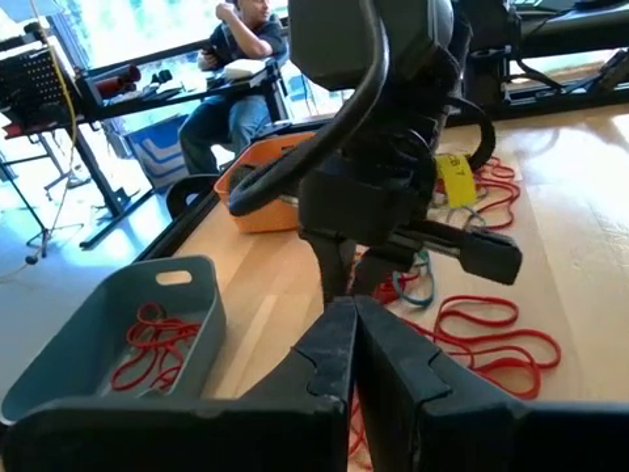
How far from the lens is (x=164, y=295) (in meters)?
0.370

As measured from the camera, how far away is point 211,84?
1895mm

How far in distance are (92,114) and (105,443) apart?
2.367 metres

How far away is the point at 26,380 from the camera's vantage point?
273 millimetres

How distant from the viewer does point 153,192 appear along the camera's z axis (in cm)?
300.4

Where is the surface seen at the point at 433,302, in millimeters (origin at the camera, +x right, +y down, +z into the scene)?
(91, 51, 325)

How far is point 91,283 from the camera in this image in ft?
7.120

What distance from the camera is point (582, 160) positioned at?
0.450 meters

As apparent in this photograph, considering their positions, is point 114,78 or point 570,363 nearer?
point 570,363

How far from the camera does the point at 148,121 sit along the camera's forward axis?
304.7 cm

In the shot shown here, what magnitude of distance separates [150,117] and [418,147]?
320.7cm

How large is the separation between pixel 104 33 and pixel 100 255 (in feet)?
6.021

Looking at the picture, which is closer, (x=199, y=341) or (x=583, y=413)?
(x=583, y=413)

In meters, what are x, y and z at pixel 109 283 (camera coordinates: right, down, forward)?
(-0.176, 0.041, 0.363)

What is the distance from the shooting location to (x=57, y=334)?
31.0 cm

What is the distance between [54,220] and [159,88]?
1.495 metres

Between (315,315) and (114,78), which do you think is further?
(114,78)
